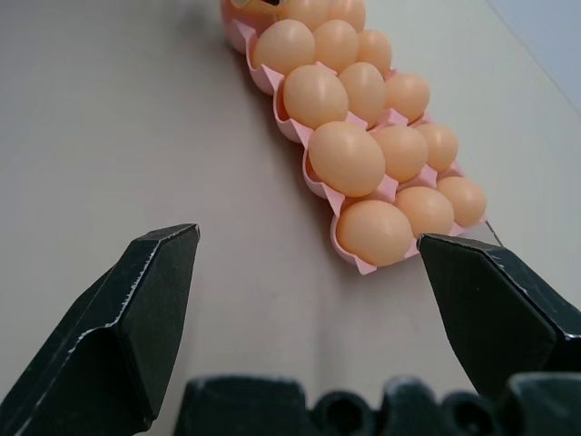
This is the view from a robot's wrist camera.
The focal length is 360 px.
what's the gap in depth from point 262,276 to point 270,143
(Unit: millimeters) 53 mm
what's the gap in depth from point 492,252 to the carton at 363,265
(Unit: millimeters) 120 mm
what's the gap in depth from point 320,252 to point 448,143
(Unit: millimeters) 40 mm
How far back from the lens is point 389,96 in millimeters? 267 mm
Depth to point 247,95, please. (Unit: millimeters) 253 mm
